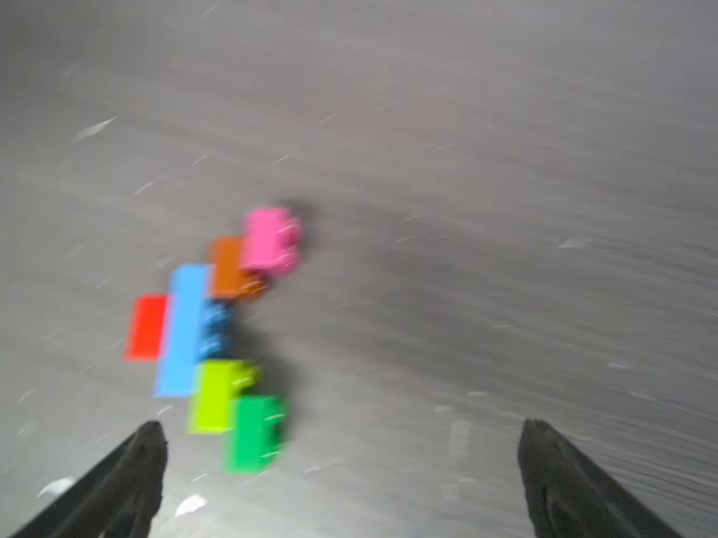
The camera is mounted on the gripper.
Question: Estimate how much forward motion is left before the fingertips come level with the lime brick @ (214, 395).
Answer: 6.5cm.

Question: Tell me the sideways offset of the green brick @ (253, 432) relative to the end effector.
Answer: Left 5.2cm.

Question: Would the gripper have to move left or right to meet the lime brick @ (214, 395)?
Answer: Left.

Question: Lateral offset, tool tip to the red brick @ (147, 325)?
Answer: Left 11.6cm.

Question: Left or right: where is the longer blue brick @ (184, 331) relative to the jaws?
Answer: Left.

Question: What left-right shift would put the TCP in line with the orange brick @ (229, 266)?
Answer: Left 7.3cm.

Question: In the direction the gripper is pointing, how far off is the pink brick @ (272, 241)?
Answer: 11.5cm.

